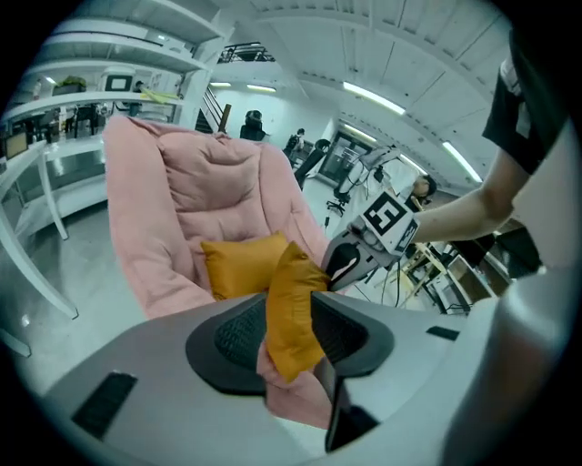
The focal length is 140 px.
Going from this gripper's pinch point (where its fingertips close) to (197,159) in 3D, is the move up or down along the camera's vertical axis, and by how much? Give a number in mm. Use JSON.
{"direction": "up", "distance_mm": 226}

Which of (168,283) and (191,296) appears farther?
(191,296)

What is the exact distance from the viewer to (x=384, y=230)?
179 mm

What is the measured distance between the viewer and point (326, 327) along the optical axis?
9.0cm

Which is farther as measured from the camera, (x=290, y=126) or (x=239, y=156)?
(x=290, y=126)

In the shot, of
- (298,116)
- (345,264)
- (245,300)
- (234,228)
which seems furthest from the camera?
(298,116)

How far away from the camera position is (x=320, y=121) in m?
3.45

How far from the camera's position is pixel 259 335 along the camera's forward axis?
0.308ft

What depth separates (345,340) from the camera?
6.9cm

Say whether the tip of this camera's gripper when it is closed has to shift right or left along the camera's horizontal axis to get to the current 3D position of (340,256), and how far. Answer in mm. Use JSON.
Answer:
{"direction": "right", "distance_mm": 96}

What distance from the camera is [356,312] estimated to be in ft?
0.23

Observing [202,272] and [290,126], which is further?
[290,126]

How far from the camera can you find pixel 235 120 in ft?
11.94

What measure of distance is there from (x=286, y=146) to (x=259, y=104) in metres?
2.06

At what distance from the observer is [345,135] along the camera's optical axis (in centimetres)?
418.2

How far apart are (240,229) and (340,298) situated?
18.18 inches

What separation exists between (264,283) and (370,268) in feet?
0.94

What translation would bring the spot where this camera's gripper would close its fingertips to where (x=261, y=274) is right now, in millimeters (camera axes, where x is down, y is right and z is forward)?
(76, -87, 267)

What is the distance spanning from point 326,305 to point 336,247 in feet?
0.60

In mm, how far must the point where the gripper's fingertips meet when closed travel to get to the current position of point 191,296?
205

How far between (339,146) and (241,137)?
3.66 m

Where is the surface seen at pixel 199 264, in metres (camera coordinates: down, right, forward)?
(0.098, -0.250, 0.338)

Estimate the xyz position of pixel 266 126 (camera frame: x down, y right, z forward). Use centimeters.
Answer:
(-333.5, -71.9, 380.3)

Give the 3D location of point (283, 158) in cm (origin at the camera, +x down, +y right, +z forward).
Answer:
(-31.8, -2.7, 58.0)

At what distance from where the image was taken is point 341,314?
0.244 ft

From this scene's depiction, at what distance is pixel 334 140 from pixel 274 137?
85.35 inches

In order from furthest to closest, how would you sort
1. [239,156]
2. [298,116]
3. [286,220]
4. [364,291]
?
1. [298,116]
2. [364,291]
3. [286,220]
4. [239,156]
